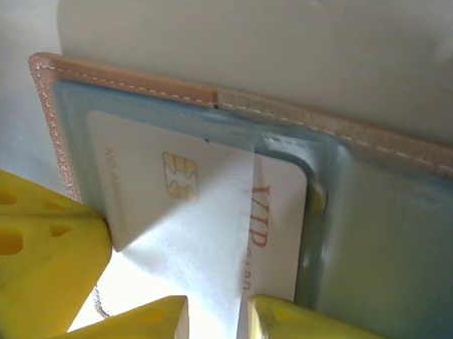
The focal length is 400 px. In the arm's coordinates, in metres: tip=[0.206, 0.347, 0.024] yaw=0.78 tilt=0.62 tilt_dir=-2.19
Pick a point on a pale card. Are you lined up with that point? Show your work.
Pale card: pixel (157, 194)
Going straight down, the gripper lands at: (230, 304)
Gap right in the image: about -0.021 m
Gap up in the image: about 0.024 m
Image right, in the arm's axes = (cos(yaw), sin(yaw)) = (cos(0.78), sin(0.78)) = (0.711, 0.703)
Image up, in the arm's axes = (-sin(yaw), cos(yaw)) = (-0.703, 0.711)
Move = gap right * image right + gap up * image up = -0.021 * (0.711, 0.703) + 0.024 * (-0.703, 0.711) = (-0.032, 0.002) m
Target = tip + move = (0.206, 0.347) + (-0.032, 0.002) = (0.174, 0.349) m
Distance to move = sqrt((-0.032)^2 + 0.002^2) = 0.032 m
Lined up (within 0.02 m)? 0.032 >= 0.02, so no
